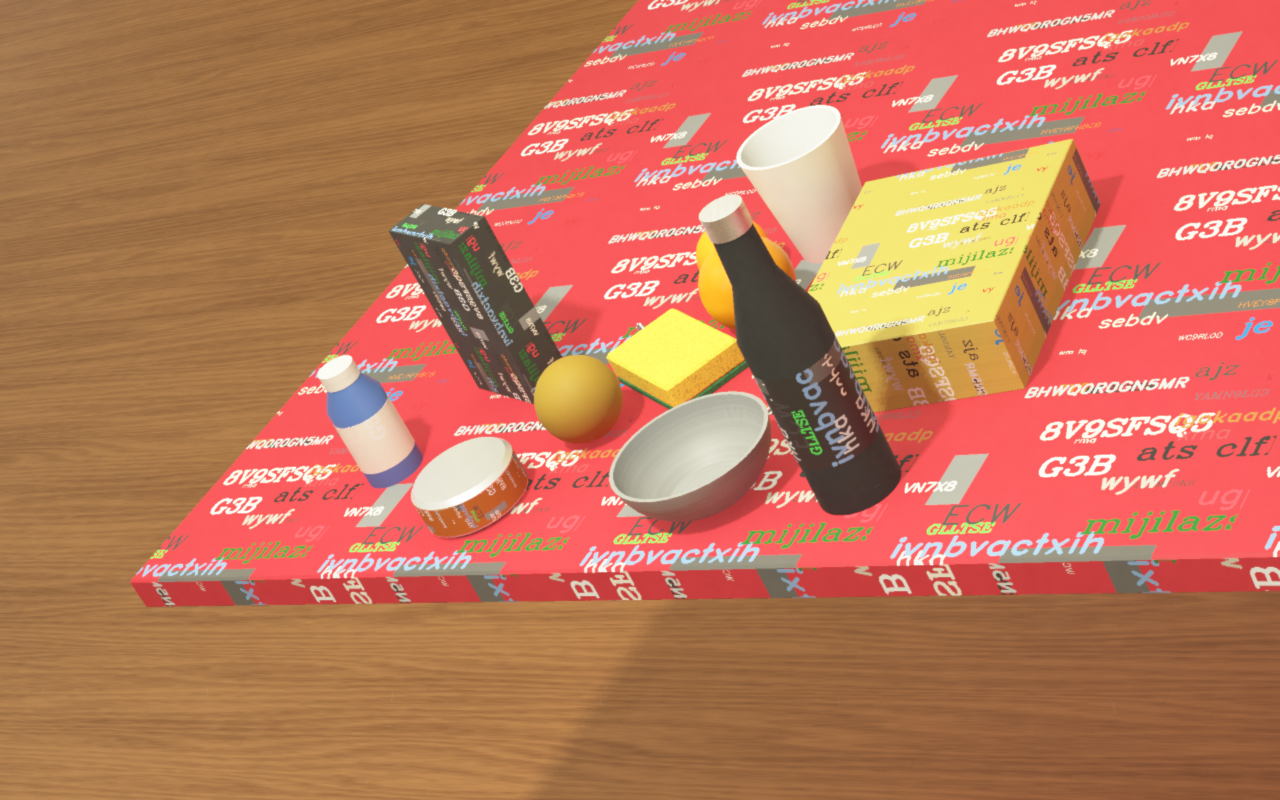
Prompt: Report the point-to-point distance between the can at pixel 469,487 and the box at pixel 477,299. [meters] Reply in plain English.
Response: Around 0.17 m, point to point.

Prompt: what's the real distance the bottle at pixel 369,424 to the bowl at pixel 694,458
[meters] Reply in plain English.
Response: Approximately 0.30 m.

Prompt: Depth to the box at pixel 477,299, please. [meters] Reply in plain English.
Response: Somewhere near 2.10 m.

